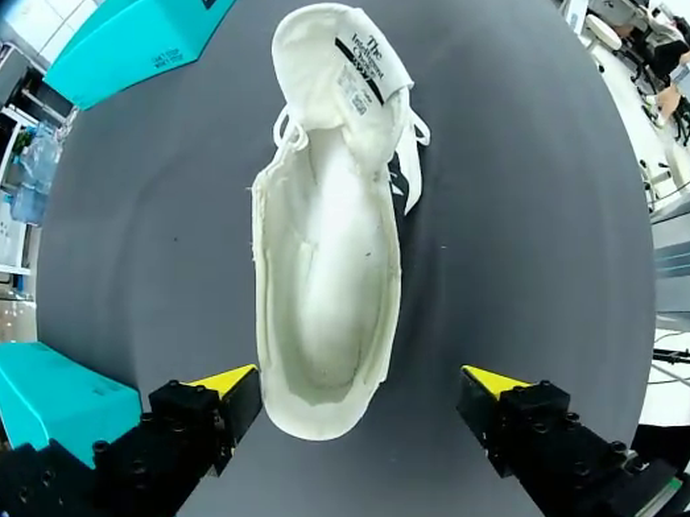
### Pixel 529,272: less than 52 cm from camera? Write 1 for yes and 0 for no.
1

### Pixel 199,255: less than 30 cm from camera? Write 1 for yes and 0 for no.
1

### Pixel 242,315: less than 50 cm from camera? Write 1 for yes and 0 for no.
1

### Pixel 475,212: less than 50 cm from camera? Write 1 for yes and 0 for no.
1

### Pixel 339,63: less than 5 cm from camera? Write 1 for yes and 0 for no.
0

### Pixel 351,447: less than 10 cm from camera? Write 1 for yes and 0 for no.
0

